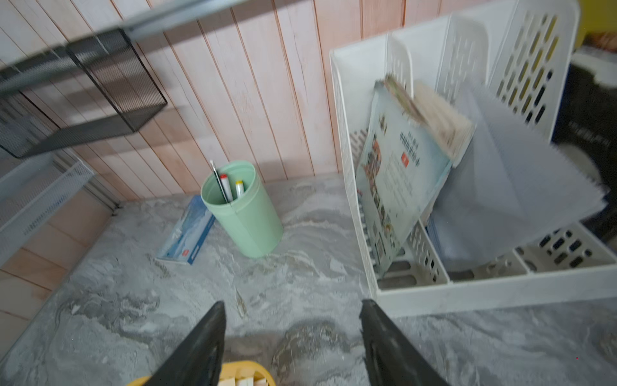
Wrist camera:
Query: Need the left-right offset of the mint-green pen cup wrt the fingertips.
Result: Approximately 3.5 inches left.
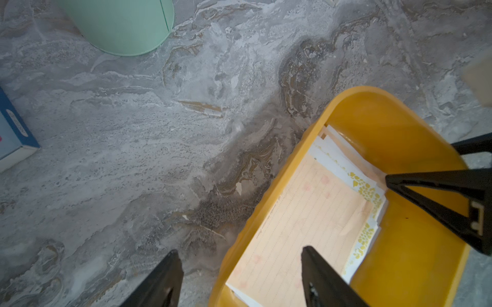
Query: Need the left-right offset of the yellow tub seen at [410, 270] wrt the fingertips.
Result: Approximately 6.4 inches right.
